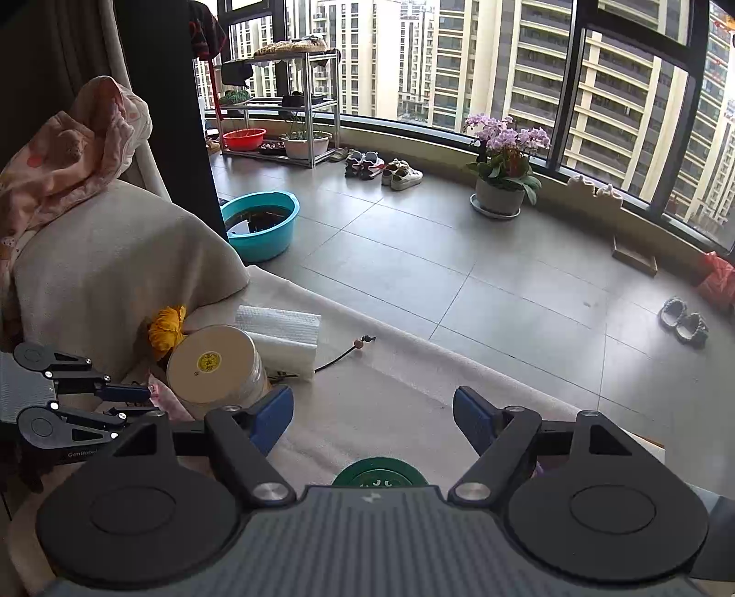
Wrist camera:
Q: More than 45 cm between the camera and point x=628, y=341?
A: Yes
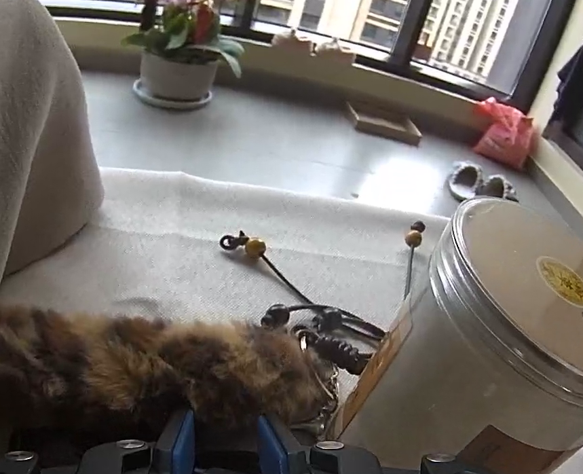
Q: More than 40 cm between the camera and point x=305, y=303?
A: No
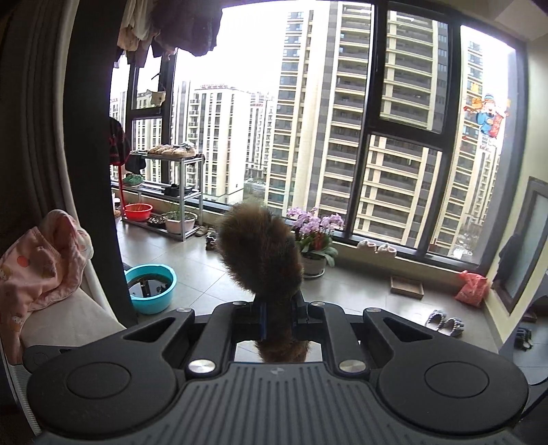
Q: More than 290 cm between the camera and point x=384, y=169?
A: No
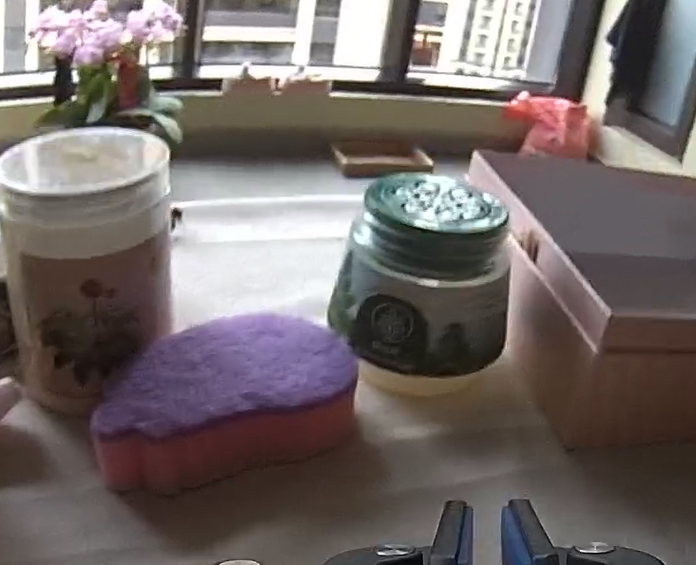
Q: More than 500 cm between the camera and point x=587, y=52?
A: No
